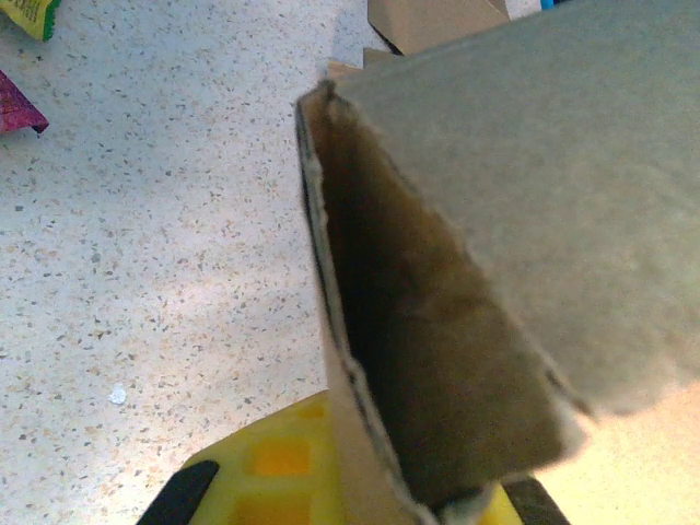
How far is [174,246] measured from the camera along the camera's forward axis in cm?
24.3

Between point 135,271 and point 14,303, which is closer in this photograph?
point 14,303

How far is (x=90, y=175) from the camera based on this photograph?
22.0 cm

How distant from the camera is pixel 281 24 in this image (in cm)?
31.4

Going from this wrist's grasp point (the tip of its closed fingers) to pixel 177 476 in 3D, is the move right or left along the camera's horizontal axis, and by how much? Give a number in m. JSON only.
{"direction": "left", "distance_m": 0.026}

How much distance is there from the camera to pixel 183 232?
0.248 meters

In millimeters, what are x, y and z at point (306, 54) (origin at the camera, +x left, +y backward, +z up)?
(33, -326, 160)

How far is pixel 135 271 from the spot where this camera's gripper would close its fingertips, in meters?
0.181

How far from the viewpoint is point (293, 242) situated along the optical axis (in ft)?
0.971

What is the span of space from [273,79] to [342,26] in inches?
3.87

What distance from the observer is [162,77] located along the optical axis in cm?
25.1

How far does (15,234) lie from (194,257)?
84mm

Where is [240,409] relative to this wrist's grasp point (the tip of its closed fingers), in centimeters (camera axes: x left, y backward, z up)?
(6.7, -16.2, -5.5)

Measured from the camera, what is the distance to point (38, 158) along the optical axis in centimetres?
20.6

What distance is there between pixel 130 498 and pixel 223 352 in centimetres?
8.5

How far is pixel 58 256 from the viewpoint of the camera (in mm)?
206

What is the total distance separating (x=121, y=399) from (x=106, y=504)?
4.9 cm

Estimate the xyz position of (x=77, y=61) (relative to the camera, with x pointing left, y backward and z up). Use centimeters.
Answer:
(14.4, -22.3, 10.6)

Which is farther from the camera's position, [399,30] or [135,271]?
[399,30]

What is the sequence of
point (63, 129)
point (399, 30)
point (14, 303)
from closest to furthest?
point (14, 303) → point (63, 129) → point (399, 30)

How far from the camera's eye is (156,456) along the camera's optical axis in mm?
223

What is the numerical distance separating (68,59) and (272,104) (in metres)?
0.122

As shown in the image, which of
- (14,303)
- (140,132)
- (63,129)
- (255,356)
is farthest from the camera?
(255,356)

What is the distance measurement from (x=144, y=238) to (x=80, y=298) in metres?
0.044

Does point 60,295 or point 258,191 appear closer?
point 60,295

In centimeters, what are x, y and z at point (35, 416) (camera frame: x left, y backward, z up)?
(14.4, -19.3, -7.1)

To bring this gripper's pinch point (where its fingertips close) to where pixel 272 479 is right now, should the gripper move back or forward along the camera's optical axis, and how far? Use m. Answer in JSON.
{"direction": "back", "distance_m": 0.033}
